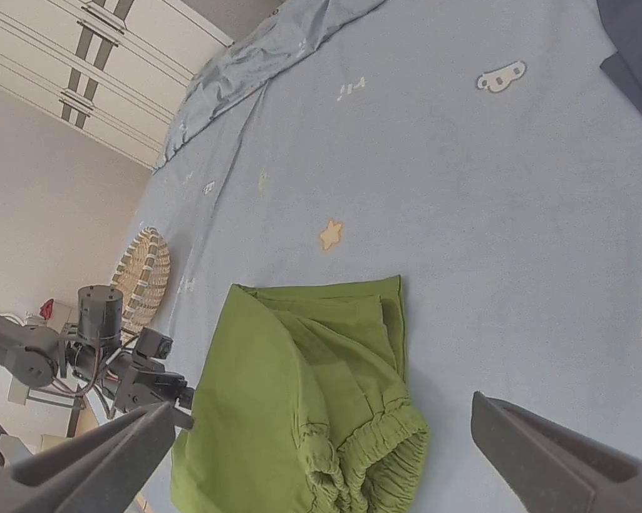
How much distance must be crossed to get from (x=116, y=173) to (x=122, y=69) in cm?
115.9

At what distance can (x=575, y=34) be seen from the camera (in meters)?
0.22

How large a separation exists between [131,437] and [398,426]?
16.5cm

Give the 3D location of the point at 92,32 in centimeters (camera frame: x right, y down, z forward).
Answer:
(-112.0, -109.7, 117.1)

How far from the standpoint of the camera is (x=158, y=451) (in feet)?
0.27

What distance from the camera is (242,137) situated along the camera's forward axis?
0.68m

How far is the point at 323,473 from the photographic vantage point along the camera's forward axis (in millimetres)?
186

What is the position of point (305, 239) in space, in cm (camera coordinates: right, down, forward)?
(-1.9, -2.0, 38.2)

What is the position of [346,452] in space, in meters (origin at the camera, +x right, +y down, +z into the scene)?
(0.017, 0.129, 0.194)

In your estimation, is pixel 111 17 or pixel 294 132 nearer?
pixel 294 132

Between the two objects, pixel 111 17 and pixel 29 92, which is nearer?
pixel 111 17

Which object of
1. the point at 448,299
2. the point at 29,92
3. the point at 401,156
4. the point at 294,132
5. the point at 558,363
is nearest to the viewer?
the point at 558,363

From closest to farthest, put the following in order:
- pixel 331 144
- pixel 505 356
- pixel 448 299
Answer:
pixel 505 356, pixel 448 299, pixel 331 144

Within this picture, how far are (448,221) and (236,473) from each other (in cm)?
28.7

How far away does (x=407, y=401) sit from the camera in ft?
0.66

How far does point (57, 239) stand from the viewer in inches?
86.80

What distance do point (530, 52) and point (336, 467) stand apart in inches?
15.25

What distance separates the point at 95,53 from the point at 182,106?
0.77 meters

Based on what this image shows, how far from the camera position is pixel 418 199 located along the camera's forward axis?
0.29 m

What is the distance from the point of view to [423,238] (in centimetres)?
26.8

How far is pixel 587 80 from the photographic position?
20.1cm

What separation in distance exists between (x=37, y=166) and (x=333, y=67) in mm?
2692

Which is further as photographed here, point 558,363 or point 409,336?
point 409,336
